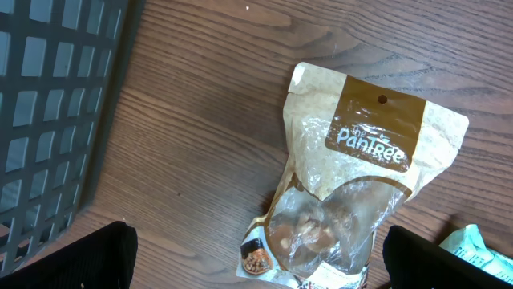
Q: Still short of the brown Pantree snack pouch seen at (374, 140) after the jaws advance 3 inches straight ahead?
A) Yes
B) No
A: A)
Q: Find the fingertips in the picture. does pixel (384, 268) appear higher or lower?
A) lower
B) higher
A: A)
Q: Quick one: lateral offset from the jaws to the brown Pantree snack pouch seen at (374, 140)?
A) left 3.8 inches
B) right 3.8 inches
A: B)
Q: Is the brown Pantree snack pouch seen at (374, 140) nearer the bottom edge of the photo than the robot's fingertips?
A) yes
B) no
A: B)
